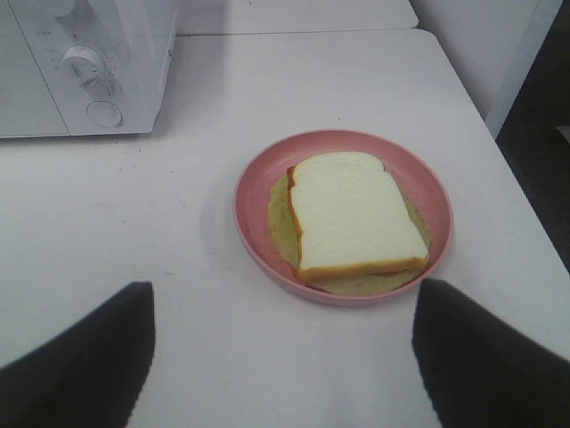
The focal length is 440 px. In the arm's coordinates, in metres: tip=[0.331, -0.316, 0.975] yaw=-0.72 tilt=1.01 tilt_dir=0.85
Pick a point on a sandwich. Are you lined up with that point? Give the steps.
Sandwich: at (355, 217)
Spot straight below the gripper: below the image
Gap right in the image ≈ 0.068 m
Gap up in the image ≈ 0.171 m
Image right, in the arm's axes = (cos(yaw), sin(yaw)) = (cos(-0.72), sin(-0.72)) = (0.752, -0.659)
Image up, in the arm's axes = (-sin(yaw), cos(yaw)) = (0.659, 0.752)
Move = gap right × image right + gap up × image up = 0.068 × (0.752, -0.659) + 0.171 × (0.659, 0.752) = (0.164, 0.084) m
New position = tip + move = (0.331, -0.316) + (0.164, 0.084) = (0.495, -0.232) m
Distance to move = √(0.164² + 0.084²) = 0.184 m
Lined up (within 0.02 m)? 0.184 ≥ 0.02, so no
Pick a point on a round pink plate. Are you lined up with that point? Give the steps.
Round pink plate: at (251, 189)
Spot straight below the gripper: below the image
Gap right in the image ≈ -0.026 m
Gap up in the image ≈ 0.231 m
Image right, in the arm's axes = (cos(yaw), sin(yaw)) = (cos(-0.72), sin(-0.72)) = (0.752, -0.659)
Image up, in the arm's axes = (-sin(yaw), cos(yaw)) = (0.659, 0.752)
Move = gap right × image right + gap up × image up = -0.026 × (0.752, -0.659) + 0.231 × (0.659, 0.752) = (0.133, 0.191) m
New position = tip + move = (0.331, -0.316) + (0.133, 0.191) = (0.464, -0.125) m
Distance to move = √(0.133² + 0.191²) = 0.233 m
Lined up (within 0.02 m)? 0.233 ≥ 0.02, so no
